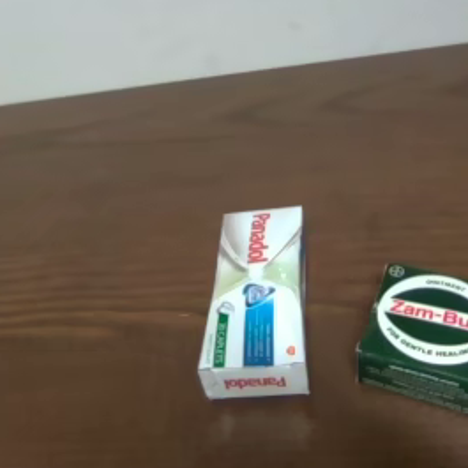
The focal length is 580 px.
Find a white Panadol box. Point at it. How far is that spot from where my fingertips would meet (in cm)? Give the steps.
Where the fingertips would meet: at (232, 367), depth ≈ 9.5 cm
White Panadol box: at (253, 357), depth ≈ 26.8 cm
Forward = object depth - fingertip depth = 26.8 - 9.5 = 17.3 cm
Right of the fingertips ≈ 0.8 cm
Down from the fingertips ≈ 5.7 cm
Distance = √(forward² + right² + down²) = √(17.3² + 0.8² + 5.7²) = 18.2 cm
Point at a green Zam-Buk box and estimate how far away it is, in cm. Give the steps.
Position in the image: (437, 332)
Opposite edges: (422, 399), (449, 278)
Apparent size = √((449 - 422)² + (399 - 278)²) = 124 px
True size ≈ 6.1 cm
Depth = focal length · true size / apparent size = 580 · 6.1 / 124 = 28.5 cm
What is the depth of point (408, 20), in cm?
58.2
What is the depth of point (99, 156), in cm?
50.5
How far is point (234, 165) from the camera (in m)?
0.462
